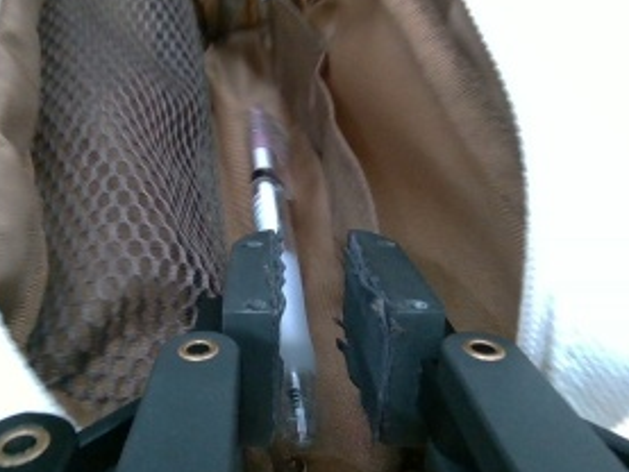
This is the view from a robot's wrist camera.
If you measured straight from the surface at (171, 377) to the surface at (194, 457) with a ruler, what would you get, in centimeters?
It comes to 1.3 centimeters.

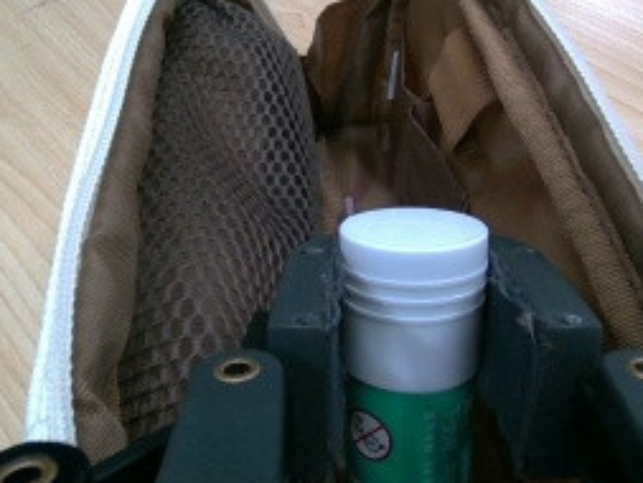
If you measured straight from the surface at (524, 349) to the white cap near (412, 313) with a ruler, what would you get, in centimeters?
It comes to 1.7 centimeters.

